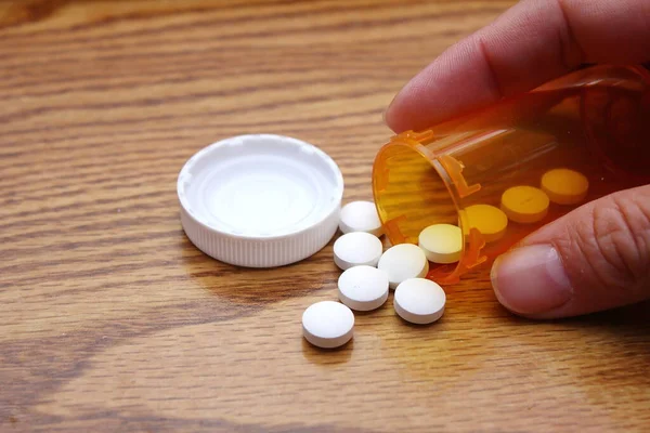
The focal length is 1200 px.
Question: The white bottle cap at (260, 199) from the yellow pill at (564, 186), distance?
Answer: Straight line: 6.2cm.

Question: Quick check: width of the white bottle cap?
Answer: The white bottle cap: about 3.3cm.

